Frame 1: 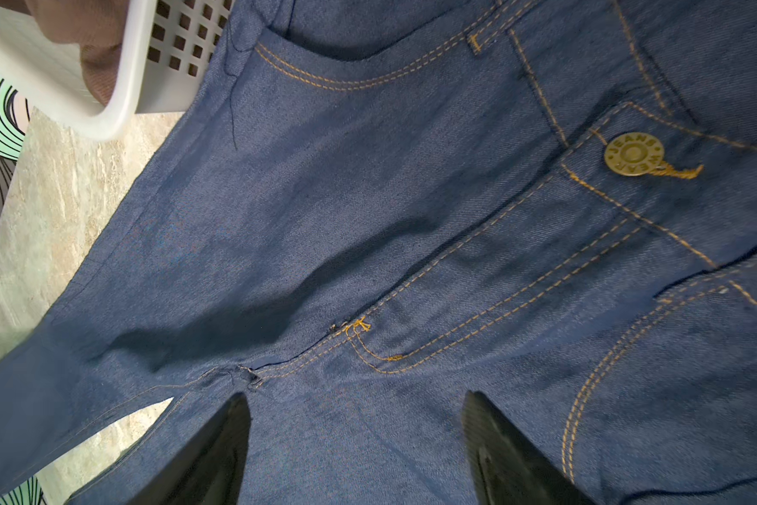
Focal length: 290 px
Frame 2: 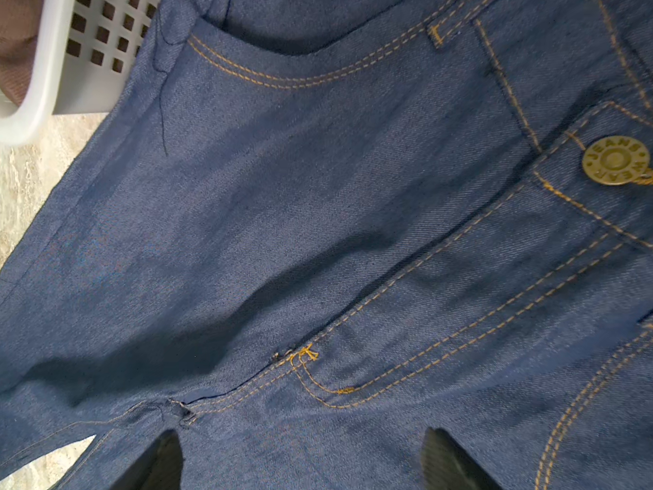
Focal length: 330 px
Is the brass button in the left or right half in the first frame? right
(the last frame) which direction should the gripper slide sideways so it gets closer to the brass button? right
